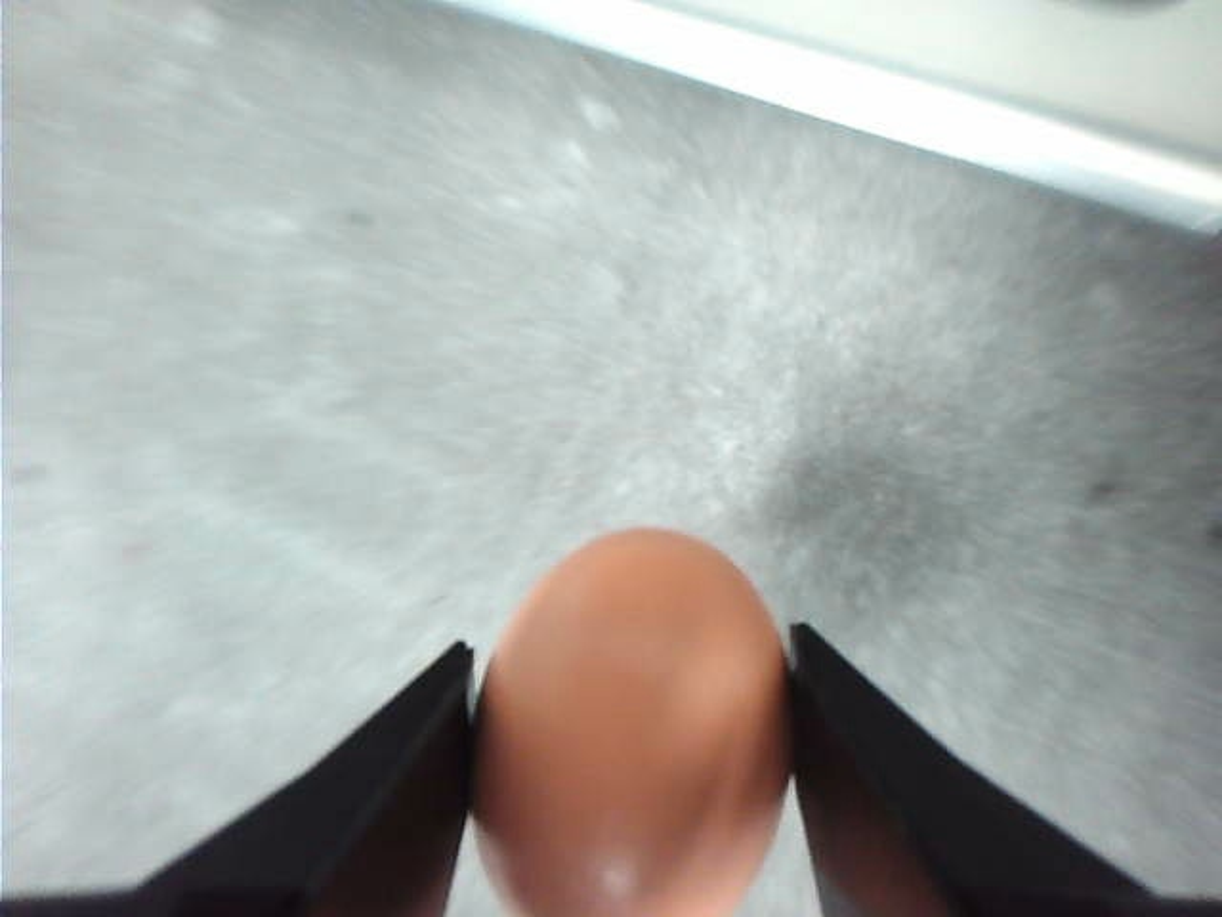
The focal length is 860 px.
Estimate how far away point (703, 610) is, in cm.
10.6
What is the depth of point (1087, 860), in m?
0.069
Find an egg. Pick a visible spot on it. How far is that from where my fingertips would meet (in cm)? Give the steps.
Where the fingertips would meet: pixel (633, 662), depth ≈ 12.3 cm
Egg: pixel (634, 734), depth ≈ 9.7 cm
Forward = object depth - fingertip depth = 9.7 - 12.3 = -2.6 cm
Right of the fingertips ≈ 0.0 cm
Down from the fingertips ≈ 0.2 cm
Straight-line distance = sqrt(forward^2 + right^2 + down^2) = sqrt((-2.6)^2 + 0.0^2 + 0.2^2) = 2.6 cm
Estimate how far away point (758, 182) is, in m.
0.209
